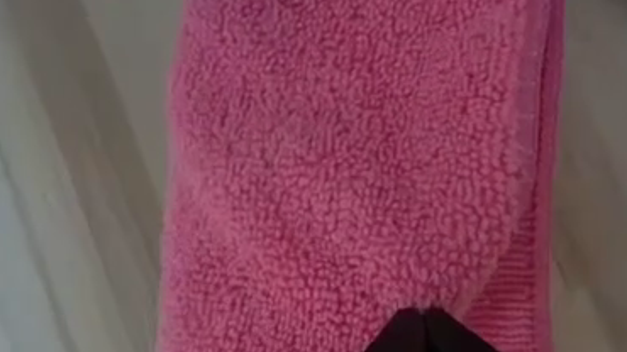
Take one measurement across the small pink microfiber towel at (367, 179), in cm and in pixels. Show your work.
True span ≈ 9.1 cm
Edges: (170, 173), (550, 185)
Span in pixels = √((550 − 170)² + (185 − 173)²) = 380 px
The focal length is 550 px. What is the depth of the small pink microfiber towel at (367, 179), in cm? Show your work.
Distance from the camera = focal length × true span ÷ span in pixels = 550 × 9.1 ÷ 380 = 13.2 cm
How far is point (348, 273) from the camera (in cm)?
11.8
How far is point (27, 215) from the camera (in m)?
0.185
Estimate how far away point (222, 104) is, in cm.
13.4
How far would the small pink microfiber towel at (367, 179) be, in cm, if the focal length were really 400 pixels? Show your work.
Distance from the camera = focal length × true span ÷ span in pixels = 400 × 9.1 ÷ 380 = 9.6 cm
